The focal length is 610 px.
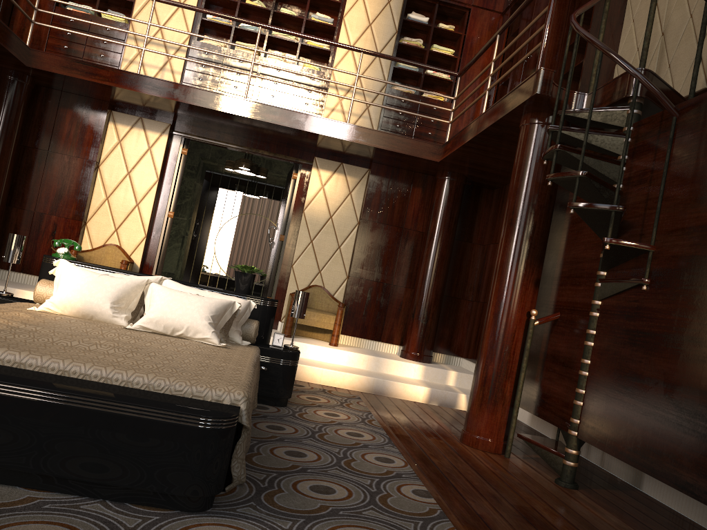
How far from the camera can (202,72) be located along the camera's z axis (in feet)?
20.9

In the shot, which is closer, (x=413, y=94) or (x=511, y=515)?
(x=511, y=515)

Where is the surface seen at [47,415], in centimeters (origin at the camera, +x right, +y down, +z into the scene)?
(-96, 47, 191)

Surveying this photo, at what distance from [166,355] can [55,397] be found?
71 centimetres

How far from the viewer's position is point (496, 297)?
3970 mm

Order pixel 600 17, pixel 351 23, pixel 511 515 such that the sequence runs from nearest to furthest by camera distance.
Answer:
pixel 511 515 < pixel 600 17 < pixel 351 23

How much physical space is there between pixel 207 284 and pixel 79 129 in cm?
274

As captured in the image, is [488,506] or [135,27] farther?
[135,27]

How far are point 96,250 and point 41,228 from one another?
573 millimetres

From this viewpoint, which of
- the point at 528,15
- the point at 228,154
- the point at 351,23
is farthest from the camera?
the point at 228,154

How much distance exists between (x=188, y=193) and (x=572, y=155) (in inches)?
219

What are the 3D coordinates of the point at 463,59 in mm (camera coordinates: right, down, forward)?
(1208, -2260, 6716)

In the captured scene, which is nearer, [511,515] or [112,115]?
[511,515]

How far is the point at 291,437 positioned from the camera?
3205 mm

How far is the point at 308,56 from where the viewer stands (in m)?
6.82

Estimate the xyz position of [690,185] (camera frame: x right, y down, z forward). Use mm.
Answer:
(1567, -367, 2844)

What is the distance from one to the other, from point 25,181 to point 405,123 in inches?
153

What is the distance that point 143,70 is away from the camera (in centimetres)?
622

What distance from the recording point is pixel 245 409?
2225 mm

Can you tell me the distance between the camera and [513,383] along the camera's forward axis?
3.89 m

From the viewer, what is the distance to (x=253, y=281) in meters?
4.21

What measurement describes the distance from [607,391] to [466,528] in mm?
1227

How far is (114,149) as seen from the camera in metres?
6.17
